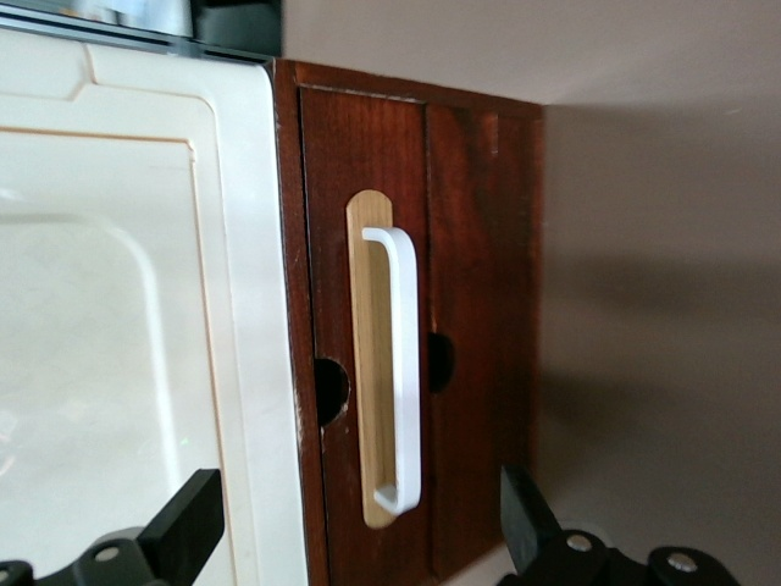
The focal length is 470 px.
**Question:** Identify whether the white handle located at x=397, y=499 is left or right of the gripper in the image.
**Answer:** right

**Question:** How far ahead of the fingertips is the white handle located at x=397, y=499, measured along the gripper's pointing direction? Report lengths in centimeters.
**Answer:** 10.4 cm

